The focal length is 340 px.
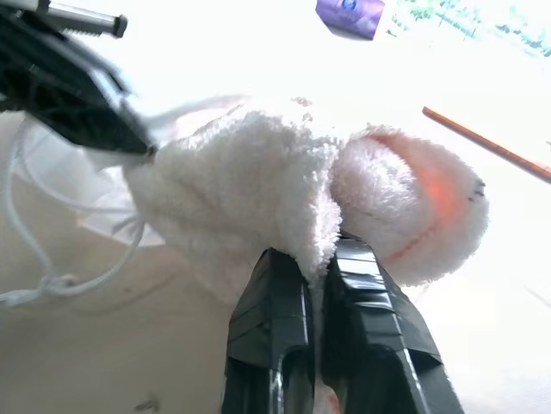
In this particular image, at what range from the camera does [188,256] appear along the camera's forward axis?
0.12 m

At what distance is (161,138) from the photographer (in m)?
0.13

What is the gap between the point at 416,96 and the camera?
44.7 centimetres

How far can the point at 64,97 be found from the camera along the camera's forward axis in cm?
11.5

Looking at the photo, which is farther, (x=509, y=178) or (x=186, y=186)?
(x=509, y=178)

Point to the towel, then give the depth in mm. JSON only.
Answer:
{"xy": [259, 178], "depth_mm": 80}

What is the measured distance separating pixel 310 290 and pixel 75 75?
0.10 meters

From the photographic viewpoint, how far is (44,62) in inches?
4.36

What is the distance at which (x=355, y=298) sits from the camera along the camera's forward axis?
0.199 feet

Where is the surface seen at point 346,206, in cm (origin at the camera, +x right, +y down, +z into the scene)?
(1.9, 0.0, 8.3)

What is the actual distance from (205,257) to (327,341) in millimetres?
58

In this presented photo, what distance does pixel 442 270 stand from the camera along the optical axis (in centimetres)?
9.2

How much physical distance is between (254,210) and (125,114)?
6.6cm

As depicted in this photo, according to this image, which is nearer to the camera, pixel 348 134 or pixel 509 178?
pixel 348 134

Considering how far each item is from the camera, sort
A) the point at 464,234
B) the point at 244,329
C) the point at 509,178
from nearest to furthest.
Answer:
the point at 244,329, the point at 464,234, the point at 509,178

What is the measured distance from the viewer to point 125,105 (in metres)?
0.12

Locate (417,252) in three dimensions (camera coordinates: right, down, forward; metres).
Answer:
(0.040, 0.012, 0.093)

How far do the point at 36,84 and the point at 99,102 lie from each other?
0.071 ft
